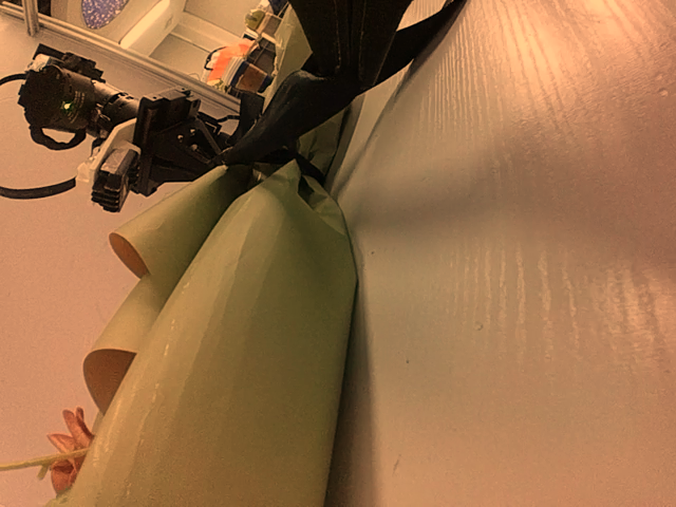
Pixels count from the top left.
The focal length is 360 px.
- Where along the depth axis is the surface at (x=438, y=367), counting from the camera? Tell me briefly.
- Approximately 8.4 cm.
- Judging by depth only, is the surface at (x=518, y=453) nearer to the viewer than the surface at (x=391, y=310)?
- yes
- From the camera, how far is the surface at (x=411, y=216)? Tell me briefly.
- Looks like 12.1 cm.
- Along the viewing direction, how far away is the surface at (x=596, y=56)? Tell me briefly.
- Approximately 6.9 cm.
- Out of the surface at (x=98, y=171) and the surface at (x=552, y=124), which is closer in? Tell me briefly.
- The surface at (x=552, y=124), I think.
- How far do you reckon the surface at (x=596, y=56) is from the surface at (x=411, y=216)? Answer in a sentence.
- My estimate is 7.9 cm.
